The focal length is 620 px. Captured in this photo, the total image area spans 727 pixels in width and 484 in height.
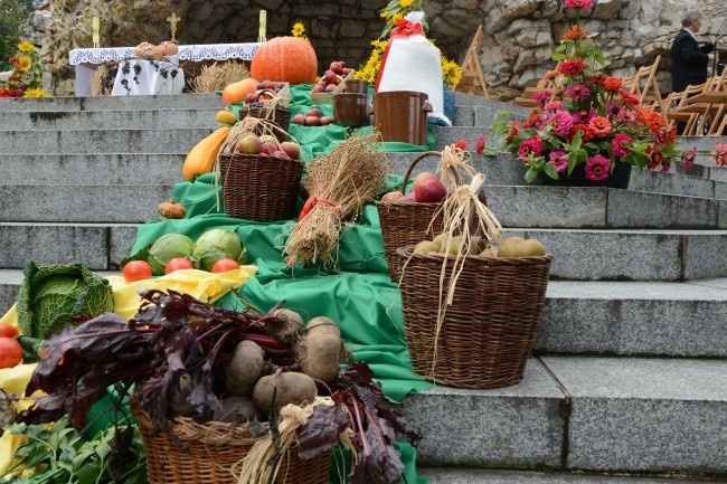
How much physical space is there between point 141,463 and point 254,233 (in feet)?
4.57

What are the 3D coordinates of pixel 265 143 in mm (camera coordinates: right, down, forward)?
(-495, -498, 3111)

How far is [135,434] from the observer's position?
1.87 meters

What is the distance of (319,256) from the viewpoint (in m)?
2.76

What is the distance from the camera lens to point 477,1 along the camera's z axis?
556 inches

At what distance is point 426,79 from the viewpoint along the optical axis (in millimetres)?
4461

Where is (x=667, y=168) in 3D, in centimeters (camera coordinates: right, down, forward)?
(187, -45, 379)

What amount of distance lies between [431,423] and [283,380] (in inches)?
25.8

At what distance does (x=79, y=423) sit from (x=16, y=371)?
0.62 m

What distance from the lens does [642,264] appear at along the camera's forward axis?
292cm

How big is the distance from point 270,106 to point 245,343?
2.20 metres

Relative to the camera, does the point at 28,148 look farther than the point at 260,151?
Yes

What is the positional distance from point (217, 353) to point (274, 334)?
0.20 meters

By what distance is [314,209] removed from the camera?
2.78 m

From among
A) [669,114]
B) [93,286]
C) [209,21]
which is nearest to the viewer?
[93,286]

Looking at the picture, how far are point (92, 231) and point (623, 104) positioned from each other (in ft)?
10.1

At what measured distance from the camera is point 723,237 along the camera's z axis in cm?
320

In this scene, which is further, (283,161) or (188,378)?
(283,161)

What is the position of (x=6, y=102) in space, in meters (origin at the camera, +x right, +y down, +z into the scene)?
(-3.67, -1.44, 6.32)

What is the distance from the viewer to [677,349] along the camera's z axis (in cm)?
245

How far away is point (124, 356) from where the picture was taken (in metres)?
1.59

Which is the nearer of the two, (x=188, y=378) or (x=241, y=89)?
(x=188, y=378)

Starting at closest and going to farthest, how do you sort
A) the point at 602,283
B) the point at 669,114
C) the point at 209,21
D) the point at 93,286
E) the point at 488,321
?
1. the point at 488,321
2. the point at 93,286
3. the point at 602,283
4. the point at 669,114
5. the point at 209,21
